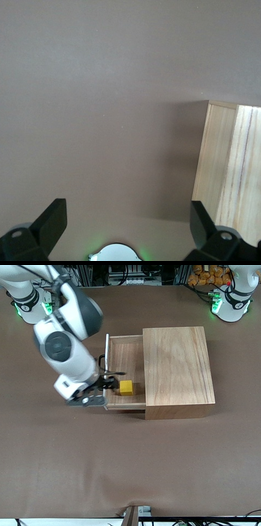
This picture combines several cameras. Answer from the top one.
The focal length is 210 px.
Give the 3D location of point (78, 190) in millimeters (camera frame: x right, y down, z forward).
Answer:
(-171, 200, 707)

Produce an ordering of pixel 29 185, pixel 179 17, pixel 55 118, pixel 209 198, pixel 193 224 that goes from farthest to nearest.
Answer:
1. pixel 29 185
2. pixel 55 118
3. pixel 179 17
4. pixel 209 198
5. pixel 193 224

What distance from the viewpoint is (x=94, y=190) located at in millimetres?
702

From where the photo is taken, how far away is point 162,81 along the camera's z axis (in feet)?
2.038

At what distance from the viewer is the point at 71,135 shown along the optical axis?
0.674 metres

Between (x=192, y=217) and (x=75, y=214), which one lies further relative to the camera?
(x=75, y=214)

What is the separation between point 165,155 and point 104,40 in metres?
0.389

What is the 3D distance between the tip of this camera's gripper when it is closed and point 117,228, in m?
0.621

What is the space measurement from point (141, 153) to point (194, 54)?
335 mm

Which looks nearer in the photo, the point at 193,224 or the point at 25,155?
the point at 193,224

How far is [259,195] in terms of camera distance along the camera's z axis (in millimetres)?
440

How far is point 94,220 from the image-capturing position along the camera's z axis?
722 millimetres

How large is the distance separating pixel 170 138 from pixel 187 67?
0.709ft

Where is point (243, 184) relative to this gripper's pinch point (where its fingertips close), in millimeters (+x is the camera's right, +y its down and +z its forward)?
(245, 53, 274)

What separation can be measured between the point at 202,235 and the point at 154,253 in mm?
711

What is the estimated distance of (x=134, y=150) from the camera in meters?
0.666

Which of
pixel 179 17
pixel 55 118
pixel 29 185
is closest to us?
pixel 179 17

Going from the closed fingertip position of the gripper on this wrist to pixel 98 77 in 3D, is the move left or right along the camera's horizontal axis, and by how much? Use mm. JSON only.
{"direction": "left", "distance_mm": 92}

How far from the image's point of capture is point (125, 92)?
0.636 m

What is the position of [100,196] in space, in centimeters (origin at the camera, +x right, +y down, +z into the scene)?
(-9.8, 22.0, 70.5)

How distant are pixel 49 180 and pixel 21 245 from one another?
0.653m

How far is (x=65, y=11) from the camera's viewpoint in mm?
609

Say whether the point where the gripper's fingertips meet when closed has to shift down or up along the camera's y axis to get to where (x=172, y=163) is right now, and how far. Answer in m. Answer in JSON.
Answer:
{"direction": "down", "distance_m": 0.041}

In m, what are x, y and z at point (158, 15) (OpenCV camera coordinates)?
(0.081, -0.325, 0.589)

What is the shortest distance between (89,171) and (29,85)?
1.063ft

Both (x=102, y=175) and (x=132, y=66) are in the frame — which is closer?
(x=132, y=66)

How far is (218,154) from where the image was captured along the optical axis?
0.501m
